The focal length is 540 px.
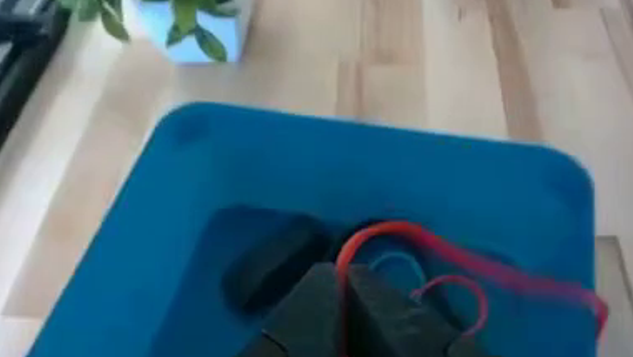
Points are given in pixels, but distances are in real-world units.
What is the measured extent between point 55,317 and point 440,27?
0.301 meters

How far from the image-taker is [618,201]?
11.04 inches

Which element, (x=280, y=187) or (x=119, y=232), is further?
(x=280, y=187)

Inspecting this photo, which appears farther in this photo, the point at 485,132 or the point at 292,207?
the point at 485,132

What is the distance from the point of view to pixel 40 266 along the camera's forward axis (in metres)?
0.283

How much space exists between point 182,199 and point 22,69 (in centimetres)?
19.4

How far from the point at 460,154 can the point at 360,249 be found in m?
0.070

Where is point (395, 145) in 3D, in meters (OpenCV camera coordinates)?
(0.034, -0.014, 0.239)

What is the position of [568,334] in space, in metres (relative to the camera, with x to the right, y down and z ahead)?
(0.090, 0.056, 0.194)

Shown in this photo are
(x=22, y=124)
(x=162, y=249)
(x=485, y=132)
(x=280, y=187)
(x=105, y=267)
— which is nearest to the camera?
(x=105, y=267)

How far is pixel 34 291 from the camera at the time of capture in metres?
0.274

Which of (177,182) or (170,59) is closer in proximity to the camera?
(177,182)

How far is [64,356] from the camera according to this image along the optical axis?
0.197 meters

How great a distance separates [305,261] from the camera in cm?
25.8

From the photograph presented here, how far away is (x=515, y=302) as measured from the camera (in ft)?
0.813

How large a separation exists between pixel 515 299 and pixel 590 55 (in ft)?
0.601

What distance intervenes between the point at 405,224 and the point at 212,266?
0.099 meters

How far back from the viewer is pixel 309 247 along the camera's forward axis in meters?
0.257

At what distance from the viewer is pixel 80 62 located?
1.276 feet

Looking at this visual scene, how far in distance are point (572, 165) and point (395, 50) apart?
0.178 m

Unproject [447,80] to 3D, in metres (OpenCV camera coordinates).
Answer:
(0.082, -0.061, 0.345)

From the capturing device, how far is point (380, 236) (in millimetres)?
269

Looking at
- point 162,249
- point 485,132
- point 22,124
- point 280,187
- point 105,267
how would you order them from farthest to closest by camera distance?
point 22,124
point 485,132
point 280,187
point 162,249
point 105,267
